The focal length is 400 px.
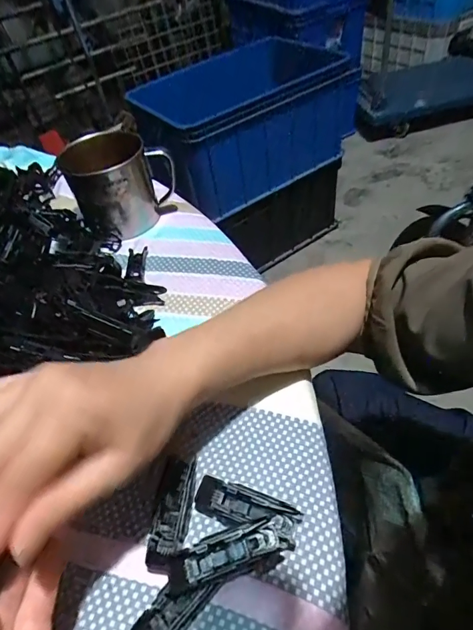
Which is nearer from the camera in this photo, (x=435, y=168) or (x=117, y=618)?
(x=117, y=618)

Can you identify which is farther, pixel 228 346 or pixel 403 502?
pixel 403 502

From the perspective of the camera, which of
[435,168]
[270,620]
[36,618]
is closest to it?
[36,618]

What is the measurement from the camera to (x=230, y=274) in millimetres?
410

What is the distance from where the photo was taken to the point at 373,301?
0.321 meters

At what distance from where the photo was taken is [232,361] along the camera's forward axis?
0.266 m

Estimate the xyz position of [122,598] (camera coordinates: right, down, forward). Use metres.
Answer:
(-0.068, 0.170, 0.240)

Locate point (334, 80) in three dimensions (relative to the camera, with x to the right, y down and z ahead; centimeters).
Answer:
(30.0, -71.9, 122.7)

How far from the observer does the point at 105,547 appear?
0.258 meters

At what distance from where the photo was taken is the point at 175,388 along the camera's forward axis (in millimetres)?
232

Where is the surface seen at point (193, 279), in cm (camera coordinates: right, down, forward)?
(-4.4, -3.6, 41.0)

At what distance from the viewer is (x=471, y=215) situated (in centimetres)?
97.5

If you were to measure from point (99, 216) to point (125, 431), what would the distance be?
0.327 m

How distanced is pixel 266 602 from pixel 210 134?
1.199m

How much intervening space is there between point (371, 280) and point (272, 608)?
9.23 inches

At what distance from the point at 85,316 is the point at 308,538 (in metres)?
0.236

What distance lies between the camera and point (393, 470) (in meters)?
0.485

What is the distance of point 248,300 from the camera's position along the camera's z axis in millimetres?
306

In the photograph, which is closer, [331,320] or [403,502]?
[331,320]

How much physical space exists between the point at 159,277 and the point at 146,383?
209 mm

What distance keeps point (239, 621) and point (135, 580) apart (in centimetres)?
6.7

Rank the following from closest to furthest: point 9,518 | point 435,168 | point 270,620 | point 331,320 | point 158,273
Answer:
1. point 9,518
2. point 270,620
3. point 331,320
4. point 158,273
5. point 435,168

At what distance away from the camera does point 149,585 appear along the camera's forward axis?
24.2 cm
